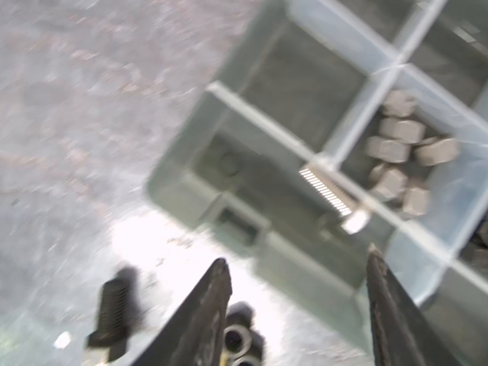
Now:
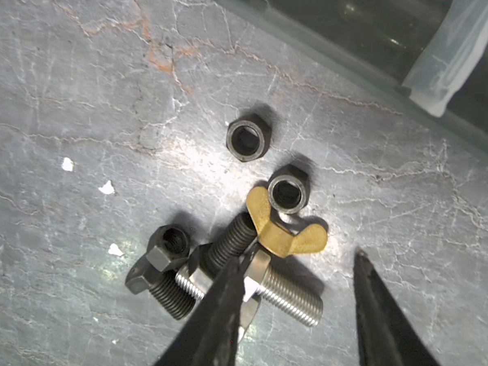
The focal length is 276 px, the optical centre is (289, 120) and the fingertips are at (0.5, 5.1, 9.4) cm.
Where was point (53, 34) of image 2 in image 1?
[80, 225]
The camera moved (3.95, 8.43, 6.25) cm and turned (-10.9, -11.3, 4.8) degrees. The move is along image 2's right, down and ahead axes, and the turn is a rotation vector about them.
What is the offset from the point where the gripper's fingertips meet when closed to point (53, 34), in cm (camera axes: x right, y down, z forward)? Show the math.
In image 1: (80, 225)
Lens distortion: small, but non-square pixels can throw off triangulation
Depth by eye: about 15.9 cm
Right of the camera: about -13.7 cm
Down from the camera: about -4.6 cm
Offset = (right, down, depth) - fingertips = (-13.7, -4.6, 15.9) - (0.5, 5.1, 9.4) = (-14.2, -9.7, 6.5) cm
Would the fingertips close on that exact spot? no
